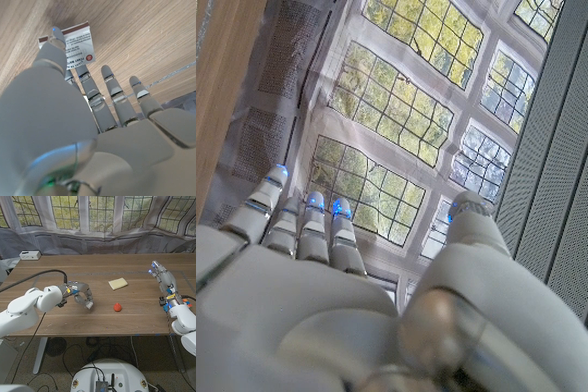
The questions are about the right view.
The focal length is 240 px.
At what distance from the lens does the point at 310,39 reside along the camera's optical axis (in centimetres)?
54.7

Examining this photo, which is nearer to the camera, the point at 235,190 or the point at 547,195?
the point at 235,190

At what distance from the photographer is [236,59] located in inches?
17.78

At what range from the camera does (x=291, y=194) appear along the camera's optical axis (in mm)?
570

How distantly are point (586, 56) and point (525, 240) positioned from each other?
1012 millimetres

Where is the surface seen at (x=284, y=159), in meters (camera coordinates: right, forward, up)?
(-0.262, 0.548, 0.082)

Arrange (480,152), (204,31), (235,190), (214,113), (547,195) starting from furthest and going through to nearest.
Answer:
(547,195) → (480,152) → (235,190) → (214,113) → (204,31)

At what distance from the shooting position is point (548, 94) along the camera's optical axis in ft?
5.766

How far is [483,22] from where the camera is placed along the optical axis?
0.778 metres

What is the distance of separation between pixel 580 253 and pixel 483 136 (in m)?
0.874

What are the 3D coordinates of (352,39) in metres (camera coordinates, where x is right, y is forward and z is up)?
(-0.100, 0.580, 0.343)

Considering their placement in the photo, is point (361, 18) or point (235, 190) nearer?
point (235, 190)

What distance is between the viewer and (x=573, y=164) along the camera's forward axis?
151.1 cm

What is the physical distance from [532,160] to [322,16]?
4.966 ft

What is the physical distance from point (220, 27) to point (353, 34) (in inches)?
12.45

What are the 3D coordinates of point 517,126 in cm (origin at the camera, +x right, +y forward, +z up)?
(37.8, 87.9, 20.0)

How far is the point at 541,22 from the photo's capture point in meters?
0.891

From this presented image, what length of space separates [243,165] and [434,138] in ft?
1.683

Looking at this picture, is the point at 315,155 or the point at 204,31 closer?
the point at 204,31

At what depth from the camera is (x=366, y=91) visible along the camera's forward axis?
0.595 meters

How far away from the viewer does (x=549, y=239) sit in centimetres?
146.2

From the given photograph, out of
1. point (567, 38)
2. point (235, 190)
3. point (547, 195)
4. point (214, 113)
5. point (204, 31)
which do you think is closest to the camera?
point (204, 31)

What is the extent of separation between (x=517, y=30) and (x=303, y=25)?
65.2 centimetres
